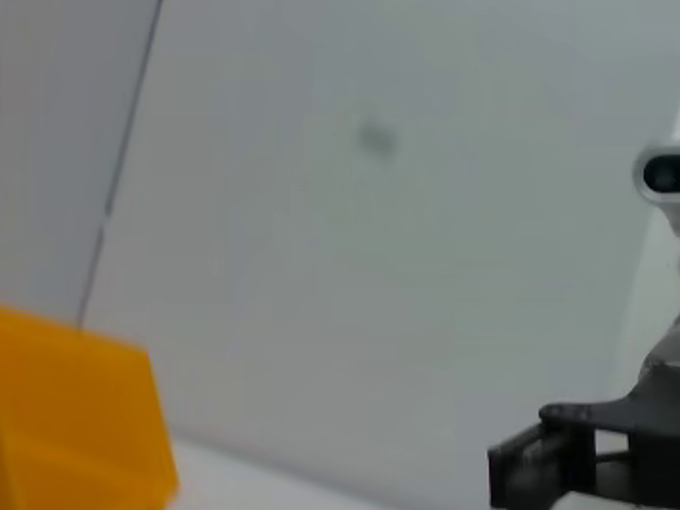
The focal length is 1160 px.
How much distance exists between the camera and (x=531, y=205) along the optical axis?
831mm

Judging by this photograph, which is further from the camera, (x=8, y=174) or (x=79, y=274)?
(x=79, y=274)

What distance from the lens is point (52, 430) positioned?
1.855ft

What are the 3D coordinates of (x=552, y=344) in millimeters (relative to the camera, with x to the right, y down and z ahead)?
(150, 63, 827)

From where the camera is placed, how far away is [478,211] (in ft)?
2.756

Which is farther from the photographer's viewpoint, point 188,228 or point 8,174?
point 188,228

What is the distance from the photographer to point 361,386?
86.1 centimetres

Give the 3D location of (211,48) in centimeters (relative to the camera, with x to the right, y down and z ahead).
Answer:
(-10.1, -16.1, 90.2)

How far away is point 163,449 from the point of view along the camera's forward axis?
0.560 m

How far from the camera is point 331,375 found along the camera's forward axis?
868 mm

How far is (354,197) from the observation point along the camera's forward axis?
34.11 inches

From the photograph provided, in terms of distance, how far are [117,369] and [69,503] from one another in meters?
0.068

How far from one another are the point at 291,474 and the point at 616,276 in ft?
0.911

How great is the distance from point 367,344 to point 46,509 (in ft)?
1.124

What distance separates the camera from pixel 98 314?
3.046 ft

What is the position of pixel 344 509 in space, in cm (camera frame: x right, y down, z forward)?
(0.3, 17.5, 81.1)

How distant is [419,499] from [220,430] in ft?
0.525

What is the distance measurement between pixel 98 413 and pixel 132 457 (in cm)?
2.7

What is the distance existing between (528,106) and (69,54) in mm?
328

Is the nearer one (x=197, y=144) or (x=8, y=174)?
(x=8, y=174)

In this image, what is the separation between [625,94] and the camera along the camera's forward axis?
817 mm
